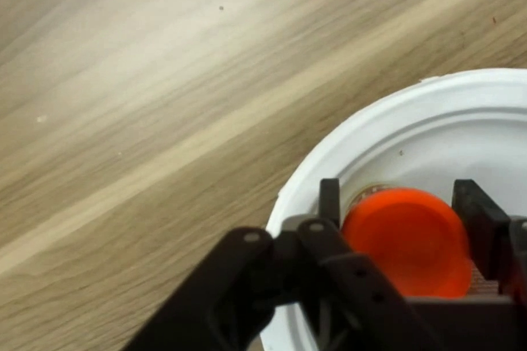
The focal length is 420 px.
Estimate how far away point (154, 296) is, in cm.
22.5
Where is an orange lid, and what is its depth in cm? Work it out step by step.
Position in the image: (402, 226)
Edge pixels: (366, 196), (467, 288)
Apparent size = sqrt((467 - 366)^2 + (288 - 196)^2) = 137 px
Real size: about 4.9 cm
Depth = focal length * real size / apparent size = 420 * 4.9 / 137 = 15.0 cm
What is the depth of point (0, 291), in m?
0.229
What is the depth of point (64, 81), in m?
0.202
